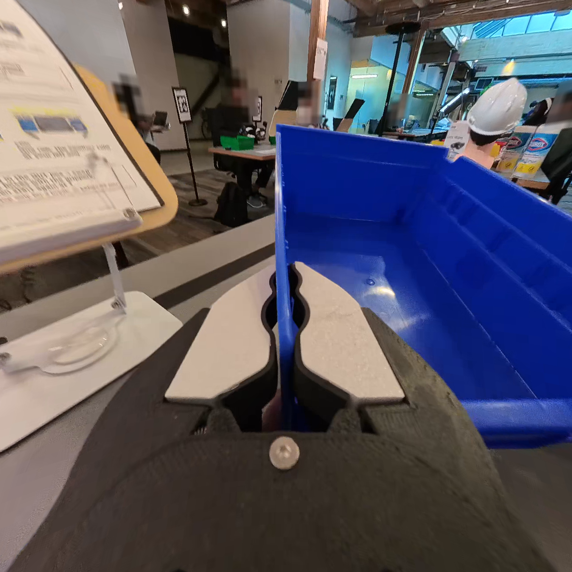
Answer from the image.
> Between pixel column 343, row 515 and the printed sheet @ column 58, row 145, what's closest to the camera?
Pixel column 343, row 515.
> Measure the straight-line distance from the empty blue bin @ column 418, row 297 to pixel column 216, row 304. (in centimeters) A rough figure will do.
22 centimetres.
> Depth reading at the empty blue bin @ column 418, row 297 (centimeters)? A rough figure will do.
24 centimetres.
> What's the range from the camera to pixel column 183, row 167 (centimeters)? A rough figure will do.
482 centimetres.
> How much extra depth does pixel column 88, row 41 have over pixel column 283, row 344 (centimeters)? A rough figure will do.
295 centimetres.
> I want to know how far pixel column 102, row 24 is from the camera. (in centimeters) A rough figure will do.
308 centimetres.
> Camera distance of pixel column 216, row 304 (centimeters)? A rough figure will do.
10 centimetres.
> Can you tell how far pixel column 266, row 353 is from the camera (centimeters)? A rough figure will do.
8 centimetres.
